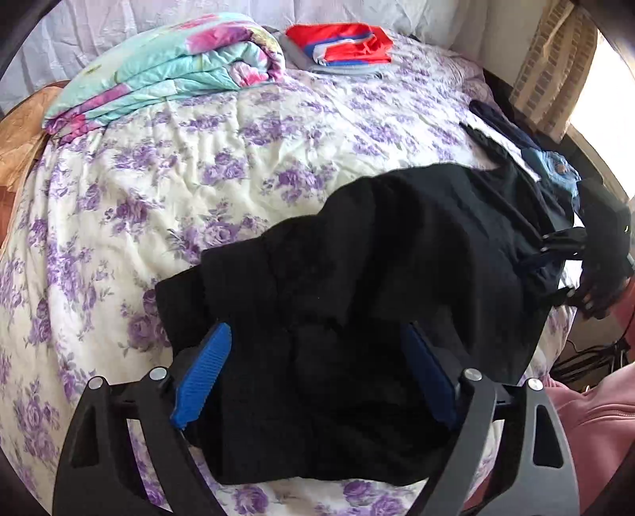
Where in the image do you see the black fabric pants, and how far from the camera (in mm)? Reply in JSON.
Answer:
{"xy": [397, 286], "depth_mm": 138}

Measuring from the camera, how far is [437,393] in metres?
0.068

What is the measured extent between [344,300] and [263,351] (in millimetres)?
51

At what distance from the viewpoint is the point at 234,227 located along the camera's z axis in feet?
0.562

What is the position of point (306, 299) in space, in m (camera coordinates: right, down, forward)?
(-0.004, 0.020, 0.125)

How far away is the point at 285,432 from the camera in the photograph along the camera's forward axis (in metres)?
0.097

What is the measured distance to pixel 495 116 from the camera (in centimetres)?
50.3

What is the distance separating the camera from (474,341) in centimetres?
13.3

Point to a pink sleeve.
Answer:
(587, 421)

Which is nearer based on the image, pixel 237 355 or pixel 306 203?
pixel 237 355

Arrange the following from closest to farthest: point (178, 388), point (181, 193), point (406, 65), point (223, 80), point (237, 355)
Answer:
point (178, 388) < point (237, 355) < point (181, 193) < point (223, 80) < point (406, 65)

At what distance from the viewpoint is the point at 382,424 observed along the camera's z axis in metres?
0.103

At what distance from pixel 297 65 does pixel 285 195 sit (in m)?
0.439

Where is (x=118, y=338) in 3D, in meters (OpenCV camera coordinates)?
(-0.124, 0.048, 0.111)

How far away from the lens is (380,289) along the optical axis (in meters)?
0.137

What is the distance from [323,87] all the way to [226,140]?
0.247 meters

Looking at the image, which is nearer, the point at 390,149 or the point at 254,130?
the point at 254,130

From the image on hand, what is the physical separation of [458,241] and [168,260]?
0.653 ft

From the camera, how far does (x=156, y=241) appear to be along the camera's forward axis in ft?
0.493
